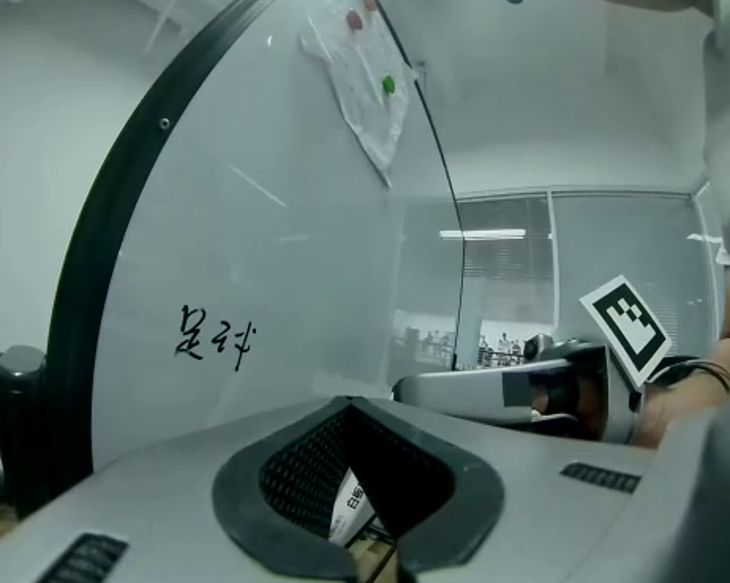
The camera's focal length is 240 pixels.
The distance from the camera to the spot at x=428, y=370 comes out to 61 cm.
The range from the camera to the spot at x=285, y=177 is 15 cm.
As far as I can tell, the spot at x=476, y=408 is 12 cm from the camera.
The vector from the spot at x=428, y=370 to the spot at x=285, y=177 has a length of 59 cm.
